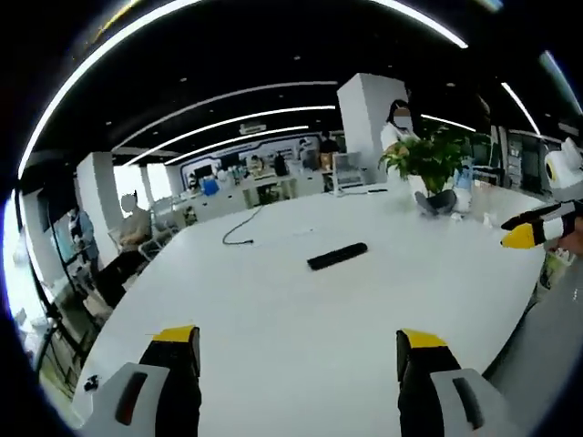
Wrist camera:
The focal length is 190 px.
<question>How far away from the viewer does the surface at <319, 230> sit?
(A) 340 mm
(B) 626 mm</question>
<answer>(B)</answer>
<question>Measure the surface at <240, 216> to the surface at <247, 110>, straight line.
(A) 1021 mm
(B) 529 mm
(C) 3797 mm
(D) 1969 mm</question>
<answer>(C)</answer>
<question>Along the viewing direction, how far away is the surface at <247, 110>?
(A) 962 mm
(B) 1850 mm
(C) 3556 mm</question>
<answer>(C)</answer>
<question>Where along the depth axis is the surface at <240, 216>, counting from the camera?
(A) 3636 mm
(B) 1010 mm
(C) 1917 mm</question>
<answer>(B)</answer>
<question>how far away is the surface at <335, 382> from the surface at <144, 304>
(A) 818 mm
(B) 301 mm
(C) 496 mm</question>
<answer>(C)</answer>
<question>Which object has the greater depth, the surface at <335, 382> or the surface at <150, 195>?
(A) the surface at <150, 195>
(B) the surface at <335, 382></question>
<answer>(A)</answer>
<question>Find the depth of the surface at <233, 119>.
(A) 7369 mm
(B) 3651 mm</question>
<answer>(B)</answer>
